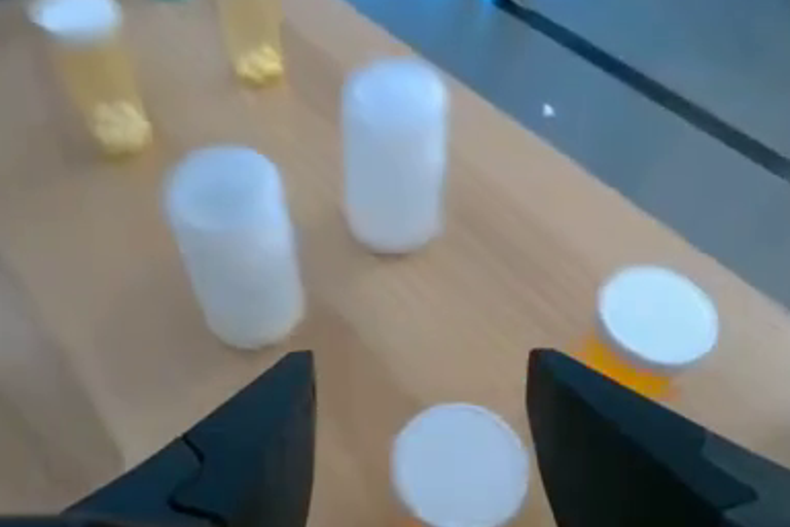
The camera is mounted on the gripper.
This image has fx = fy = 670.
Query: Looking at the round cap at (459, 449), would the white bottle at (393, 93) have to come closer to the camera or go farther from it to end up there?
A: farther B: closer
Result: B
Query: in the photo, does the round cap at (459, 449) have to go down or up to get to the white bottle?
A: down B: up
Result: B
